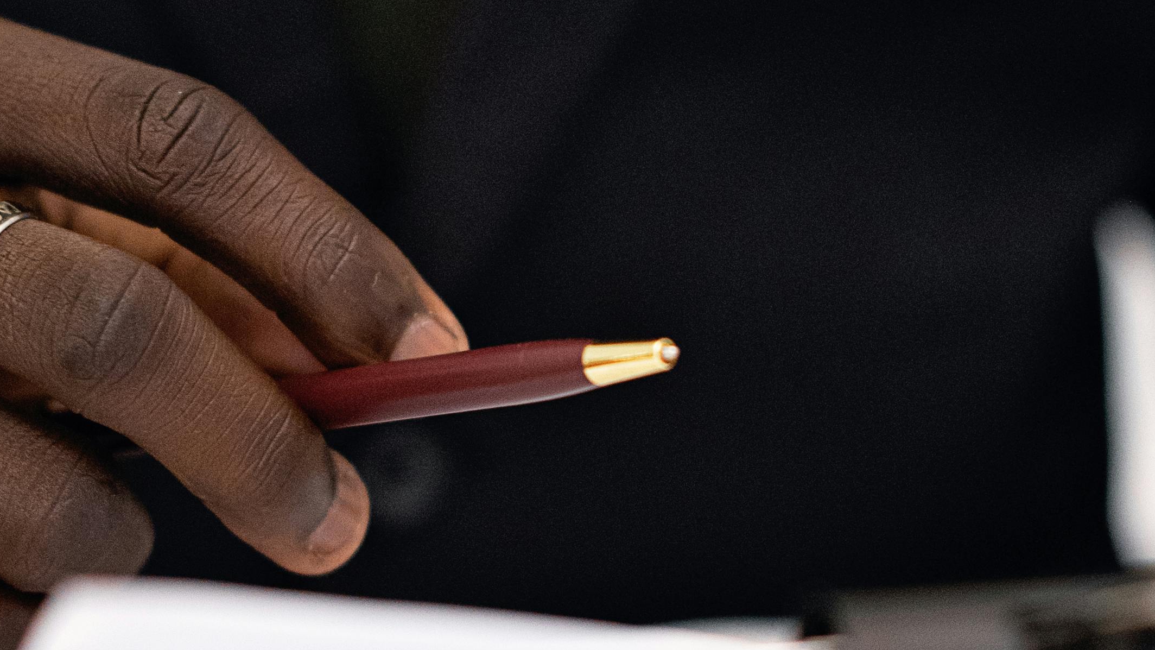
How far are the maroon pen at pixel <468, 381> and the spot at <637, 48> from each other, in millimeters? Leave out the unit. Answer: 133
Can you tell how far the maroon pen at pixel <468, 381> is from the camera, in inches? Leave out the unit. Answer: 9.2
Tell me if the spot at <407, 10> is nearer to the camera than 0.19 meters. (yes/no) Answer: No
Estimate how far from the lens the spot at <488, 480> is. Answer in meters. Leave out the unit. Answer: 0.361
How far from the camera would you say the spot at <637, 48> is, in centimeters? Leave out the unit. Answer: 34.8
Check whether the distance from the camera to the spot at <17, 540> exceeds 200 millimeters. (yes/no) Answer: Yes
